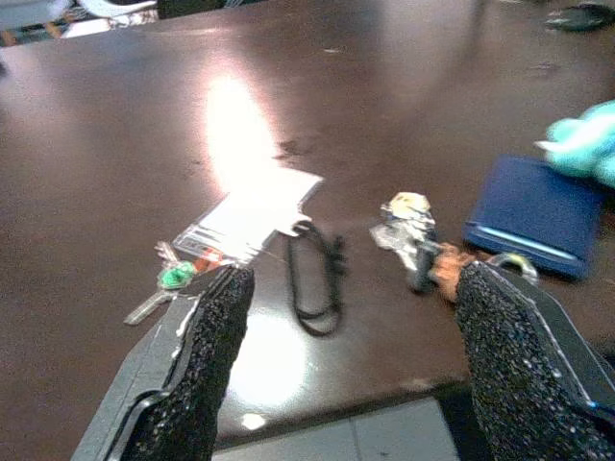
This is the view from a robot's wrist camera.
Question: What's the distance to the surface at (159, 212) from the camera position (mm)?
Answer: It's roughly 287 mm from the lens.

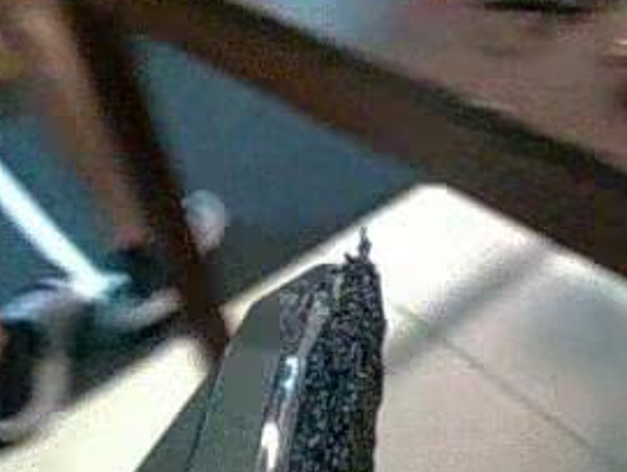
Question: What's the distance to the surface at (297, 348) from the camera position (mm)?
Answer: It's roughly 87 mm from the lens.

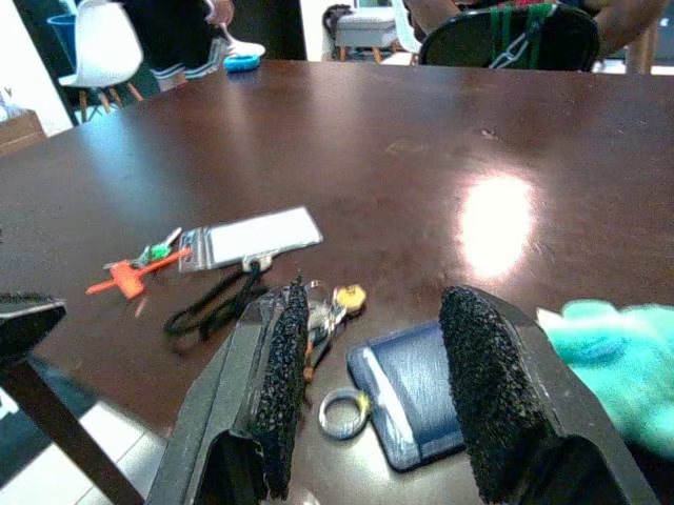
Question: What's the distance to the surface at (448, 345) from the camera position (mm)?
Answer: It's roughly 109 mm from the lens.

